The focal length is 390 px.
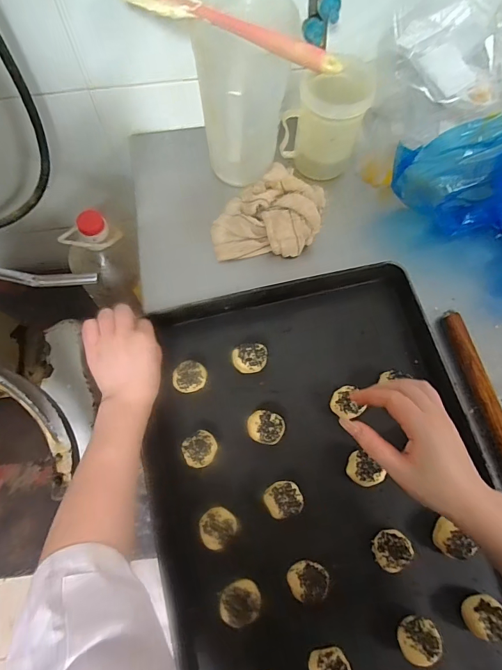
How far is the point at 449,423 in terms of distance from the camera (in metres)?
0.372

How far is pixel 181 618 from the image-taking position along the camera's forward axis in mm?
420

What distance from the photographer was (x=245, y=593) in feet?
1.362

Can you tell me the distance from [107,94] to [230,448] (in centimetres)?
56.2

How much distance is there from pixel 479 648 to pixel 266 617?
0.793 ft

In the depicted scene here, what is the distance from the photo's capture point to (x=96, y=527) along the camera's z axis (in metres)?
0.322

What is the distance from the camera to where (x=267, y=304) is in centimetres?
55.8

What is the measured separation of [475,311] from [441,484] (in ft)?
1.044

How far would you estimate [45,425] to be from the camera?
0.598m

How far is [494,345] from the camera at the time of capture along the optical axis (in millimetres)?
557

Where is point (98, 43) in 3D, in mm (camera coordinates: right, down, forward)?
(-203, -385, 541)

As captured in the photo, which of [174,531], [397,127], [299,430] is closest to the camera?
[174,531]

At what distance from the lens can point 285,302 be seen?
56.5 cm

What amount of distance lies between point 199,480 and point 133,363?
171mm

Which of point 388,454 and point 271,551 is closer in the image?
point 388,454

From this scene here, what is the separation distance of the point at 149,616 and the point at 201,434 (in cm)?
20.5

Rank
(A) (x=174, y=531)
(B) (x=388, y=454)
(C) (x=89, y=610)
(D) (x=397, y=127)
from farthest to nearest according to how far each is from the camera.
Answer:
1. (D) (x=397, y=127)
2. (A) (x=174, y=531)
3. (B) (x=388, y=454)
4. (C) (x=89, y=610)

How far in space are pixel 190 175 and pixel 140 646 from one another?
2.152ft

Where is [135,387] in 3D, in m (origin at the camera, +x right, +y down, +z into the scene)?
(-0.129, 0.059, 0.435)

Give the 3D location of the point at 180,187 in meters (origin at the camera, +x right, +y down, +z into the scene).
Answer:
(-0.120, -0.251, 0.685)

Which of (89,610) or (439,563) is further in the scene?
(439,563)

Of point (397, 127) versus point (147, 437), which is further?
point (397, 127)

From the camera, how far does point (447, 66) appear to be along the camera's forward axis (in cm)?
52.1
